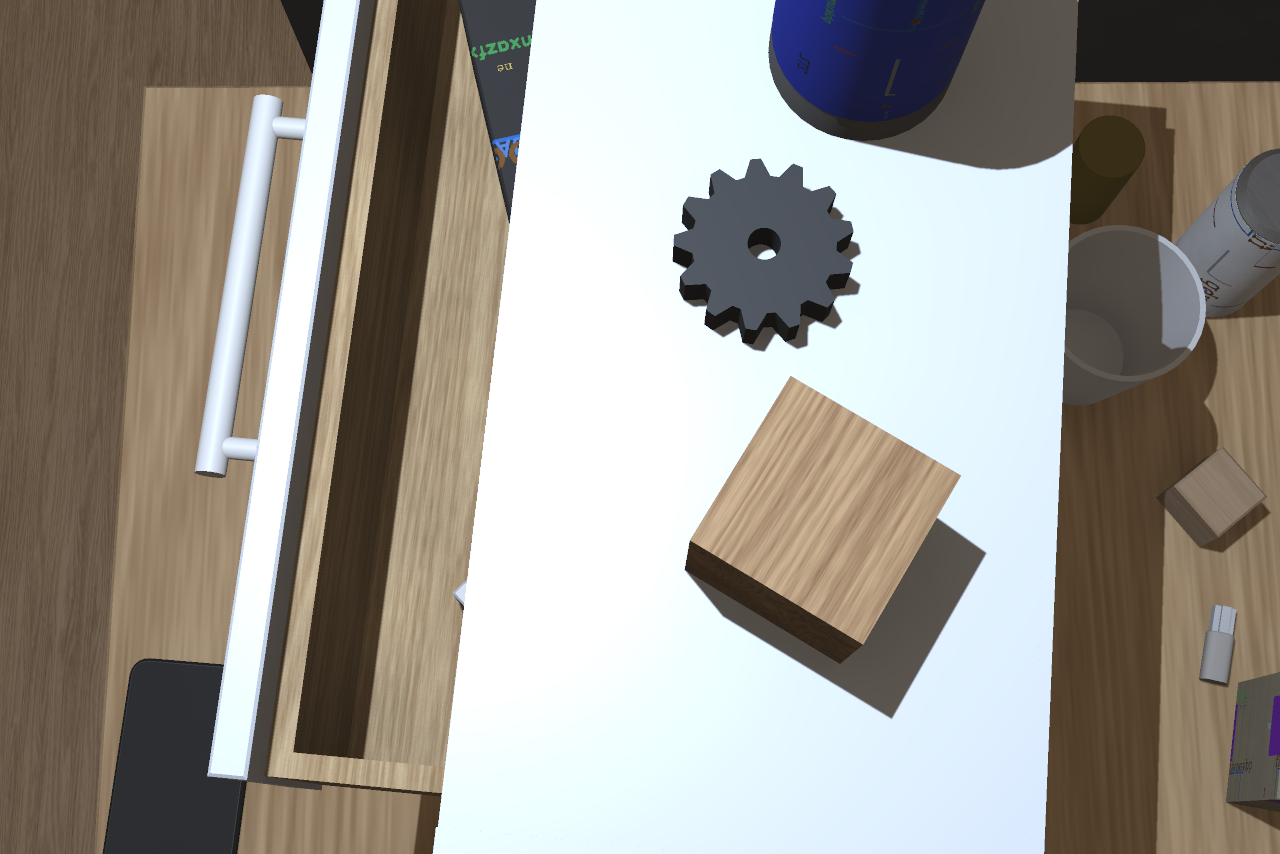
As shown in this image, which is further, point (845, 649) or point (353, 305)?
point (353, 305)

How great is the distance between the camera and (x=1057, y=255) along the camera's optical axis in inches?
21.03

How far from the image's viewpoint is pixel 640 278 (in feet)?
1.746

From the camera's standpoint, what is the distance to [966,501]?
1.694ft

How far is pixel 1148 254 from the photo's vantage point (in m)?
0.922

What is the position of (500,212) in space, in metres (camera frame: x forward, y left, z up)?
(0.689, 0.056, 0.086)

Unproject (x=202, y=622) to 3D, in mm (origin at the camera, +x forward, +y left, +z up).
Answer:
(963, 245, -109)

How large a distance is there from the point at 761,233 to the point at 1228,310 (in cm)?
55.2

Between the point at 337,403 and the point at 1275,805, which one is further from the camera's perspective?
the point at 1275,805

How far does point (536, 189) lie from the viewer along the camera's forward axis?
0.539 m

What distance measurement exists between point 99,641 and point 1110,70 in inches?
45.90

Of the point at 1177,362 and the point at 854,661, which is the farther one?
the point at 1177,362

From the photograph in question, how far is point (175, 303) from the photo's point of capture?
100.6 cm

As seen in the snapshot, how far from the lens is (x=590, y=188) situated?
53.9cm

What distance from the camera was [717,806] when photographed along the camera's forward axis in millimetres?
496

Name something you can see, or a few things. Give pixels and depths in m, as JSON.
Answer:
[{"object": "block", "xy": [819, 521], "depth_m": 0.461}, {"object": "plug", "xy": [1218, 646], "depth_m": 0.949}]

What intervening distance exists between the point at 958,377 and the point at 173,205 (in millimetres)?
630

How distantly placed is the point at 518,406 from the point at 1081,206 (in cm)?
56.3
